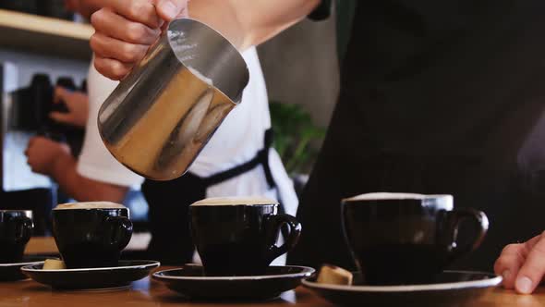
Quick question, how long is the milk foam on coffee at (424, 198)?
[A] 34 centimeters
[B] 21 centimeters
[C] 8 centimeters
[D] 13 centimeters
C
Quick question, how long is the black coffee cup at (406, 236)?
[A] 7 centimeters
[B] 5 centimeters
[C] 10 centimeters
C
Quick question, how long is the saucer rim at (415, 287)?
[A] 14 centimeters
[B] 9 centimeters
A
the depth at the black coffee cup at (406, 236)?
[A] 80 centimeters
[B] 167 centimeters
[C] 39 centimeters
A
